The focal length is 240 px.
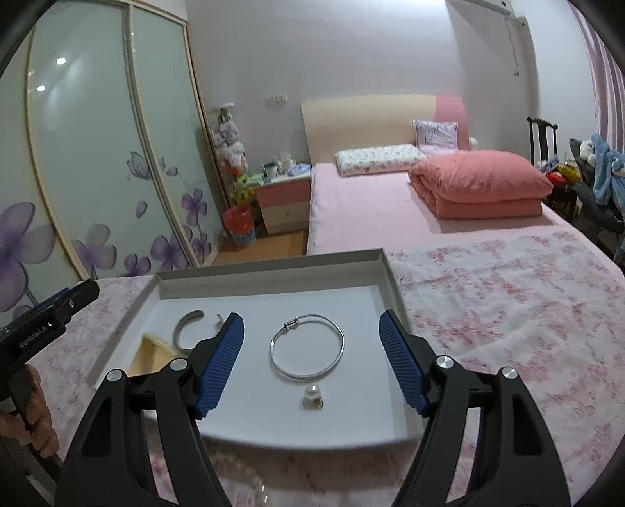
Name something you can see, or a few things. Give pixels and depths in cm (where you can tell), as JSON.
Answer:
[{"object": "pearl", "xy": [312, 390], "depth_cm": 16.4}, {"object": "thin bangle", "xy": [307, 347]}, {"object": "tray", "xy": [273, 269], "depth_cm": 29.0}]

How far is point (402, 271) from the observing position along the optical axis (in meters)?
0.278

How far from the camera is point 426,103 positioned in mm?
1590

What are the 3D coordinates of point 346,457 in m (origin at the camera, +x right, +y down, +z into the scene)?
(0.024, 0.142, 0.122)

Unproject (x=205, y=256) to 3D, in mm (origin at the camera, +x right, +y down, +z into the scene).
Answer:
(-834, 26, 1756)

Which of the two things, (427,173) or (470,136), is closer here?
(427,173)

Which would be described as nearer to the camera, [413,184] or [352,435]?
[352,435]

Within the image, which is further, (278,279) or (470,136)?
(470,136)

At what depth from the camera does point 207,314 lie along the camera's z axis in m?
0.269

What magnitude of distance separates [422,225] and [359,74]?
150.6 cm

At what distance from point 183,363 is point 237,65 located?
229.9 cm

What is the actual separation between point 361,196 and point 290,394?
1.219m

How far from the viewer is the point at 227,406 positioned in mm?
167

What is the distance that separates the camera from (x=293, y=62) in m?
1.537

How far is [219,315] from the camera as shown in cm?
26.5

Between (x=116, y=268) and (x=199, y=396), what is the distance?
1254 mm

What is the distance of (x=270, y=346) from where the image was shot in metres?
0.218

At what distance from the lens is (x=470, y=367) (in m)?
0.155
